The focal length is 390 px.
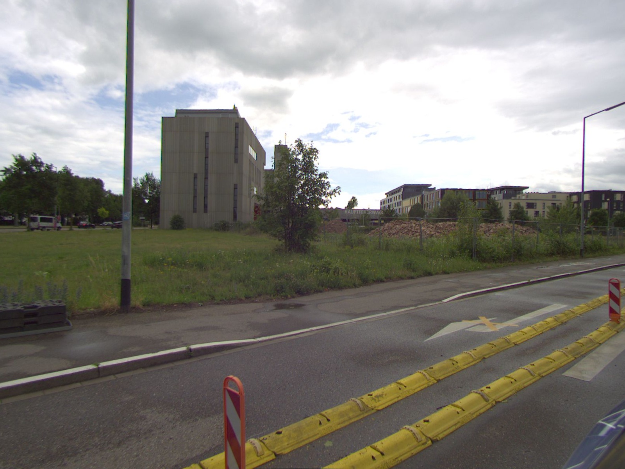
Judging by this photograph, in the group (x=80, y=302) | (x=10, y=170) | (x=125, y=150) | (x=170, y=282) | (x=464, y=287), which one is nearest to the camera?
(x=125, y=150)

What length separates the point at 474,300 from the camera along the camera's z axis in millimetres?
8647

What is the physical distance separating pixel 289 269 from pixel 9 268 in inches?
356

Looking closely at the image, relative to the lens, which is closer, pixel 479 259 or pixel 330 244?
pixel 479 259

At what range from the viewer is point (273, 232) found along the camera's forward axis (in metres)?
16.8

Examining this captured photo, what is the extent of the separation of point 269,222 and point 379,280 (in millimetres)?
8511

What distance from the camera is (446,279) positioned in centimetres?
1160

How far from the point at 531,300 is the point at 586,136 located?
2032cm

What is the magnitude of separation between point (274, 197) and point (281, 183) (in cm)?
75

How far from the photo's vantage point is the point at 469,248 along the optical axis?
53.7 feet

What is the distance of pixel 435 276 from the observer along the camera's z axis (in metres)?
12.1

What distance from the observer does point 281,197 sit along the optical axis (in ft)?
59.2

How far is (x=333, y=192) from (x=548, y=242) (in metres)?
12.5

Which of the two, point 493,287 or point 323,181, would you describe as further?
point 323,181

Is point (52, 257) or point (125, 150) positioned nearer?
point (125, 150)

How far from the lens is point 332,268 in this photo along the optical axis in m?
10.5

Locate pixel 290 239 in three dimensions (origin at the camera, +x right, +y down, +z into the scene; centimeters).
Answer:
(-103, 21, 1805)

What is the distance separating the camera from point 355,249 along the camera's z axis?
70.6 ft

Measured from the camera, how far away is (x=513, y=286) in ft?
36.2

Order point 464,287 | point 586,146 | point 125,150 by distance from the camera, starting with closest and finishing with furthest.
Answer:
point 125,150, point 464,287, point 586,146

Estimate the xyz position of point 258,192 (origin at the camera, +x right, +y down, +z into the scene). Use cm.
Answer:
(-259, -190, 1823)

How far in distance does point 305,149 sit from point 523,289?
1108 centimetres

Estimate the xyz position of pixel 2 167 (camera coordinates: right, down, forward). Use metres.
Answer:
(-41.22, -8.52, 50.12)
